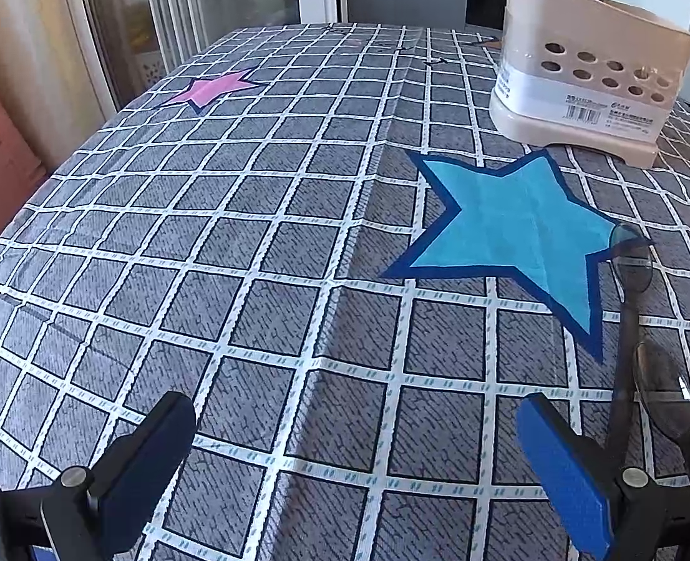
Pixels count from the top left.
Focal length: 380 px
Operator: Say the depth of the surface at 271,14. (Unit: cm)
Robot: The surface at 271,14 is at a depth of 63 cm.
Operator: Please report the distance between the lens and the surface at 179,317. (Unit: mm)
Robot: The range from the camera to the surface at 179,317 is 174 mm.
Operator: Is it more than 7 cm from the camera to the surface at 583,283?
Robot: yes
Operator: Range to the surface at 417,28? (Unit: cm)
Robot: From the lens, the surface at 417,28 is about 50 cm away.
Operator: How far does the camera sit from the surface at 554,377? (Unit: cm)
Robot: The range from the camera to the surface at 554,377 is 14 cm.
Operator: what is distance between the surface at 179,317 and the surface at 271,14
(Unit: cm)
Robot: As the crow flies, the surface at 179,317 to the surface at 271,14 is 72 cm.
